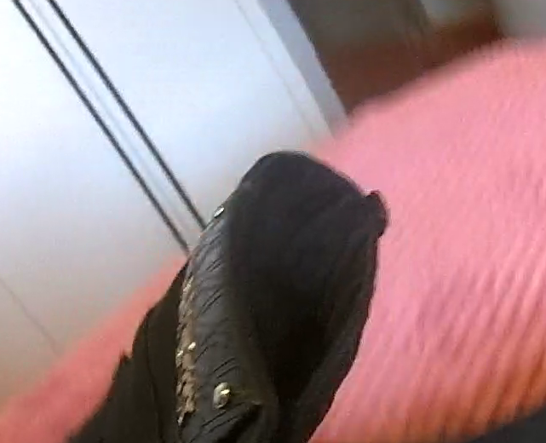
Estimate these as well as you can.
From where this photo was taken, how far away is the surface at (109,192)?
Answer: 147 cm.
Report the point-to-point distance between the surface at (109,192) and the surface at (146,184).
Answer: 9 cm.
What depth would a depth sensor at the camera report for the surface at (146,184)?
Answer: 151 cm.
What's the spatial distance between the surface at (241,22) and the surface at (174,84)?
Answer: 24 cm.
